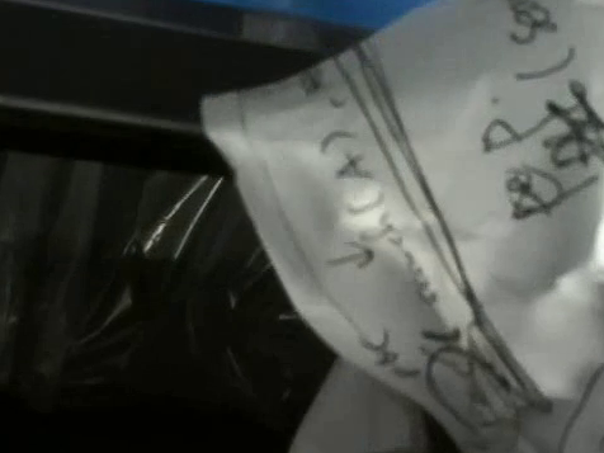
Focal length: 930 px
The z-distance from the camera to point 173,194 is 53.4 cm.
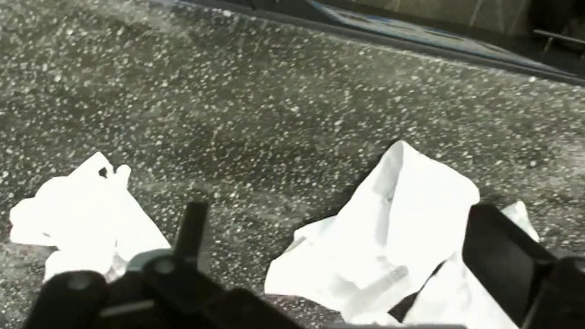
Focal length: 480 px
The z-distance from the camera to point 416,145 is 36.0 cm.
